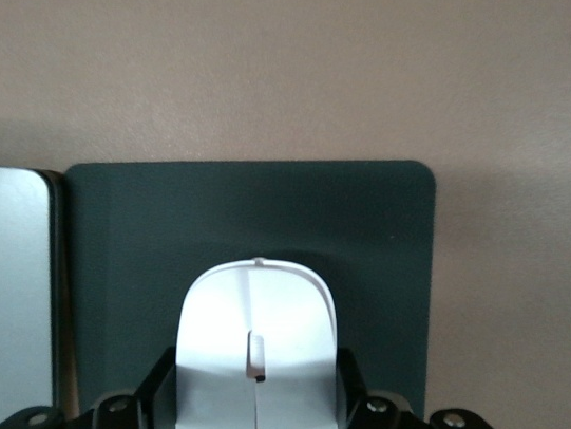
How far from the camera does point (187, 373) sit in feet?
0.440

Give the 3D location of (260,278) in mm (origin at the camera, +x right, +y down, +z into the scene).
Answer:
(-8, 21, 134)

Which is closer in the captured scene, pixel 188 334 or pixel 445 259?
pixel 188 334

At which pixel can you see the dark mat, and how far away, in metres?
(365,243), 0.177 metres

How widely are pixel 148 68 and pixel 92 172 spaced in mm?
51

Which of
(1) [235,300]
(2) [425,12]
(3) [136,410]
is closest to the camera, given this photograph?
(3) [136,410]

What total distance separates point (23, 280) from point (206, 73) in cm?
11.6

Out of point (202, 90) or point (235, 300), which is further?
point (202, 90)

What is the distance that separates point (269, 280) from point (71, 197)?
0.104 meters

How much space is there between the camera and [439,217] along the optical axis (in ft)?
0.578

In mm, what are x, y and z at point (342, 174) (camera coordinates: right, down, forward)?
(24, -17, 174)

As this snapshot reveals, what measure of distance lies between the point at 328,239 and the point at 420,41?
3.53 inches

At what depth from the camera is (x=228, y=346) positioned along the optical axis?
0.132 m

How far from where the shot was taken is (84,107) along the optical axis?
0.573 feet

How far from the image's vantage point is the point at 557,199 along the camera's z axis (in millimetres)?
174

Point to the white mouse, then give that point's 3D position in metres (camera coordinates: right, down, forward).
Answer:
[255,371], at (-0.010, 0.051, 0.132)

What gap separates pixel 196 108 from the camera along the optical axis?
17.4 centimetres

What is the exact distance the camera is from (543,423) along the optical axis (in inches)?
7.27

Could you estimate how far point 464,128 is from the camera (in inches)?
6.77
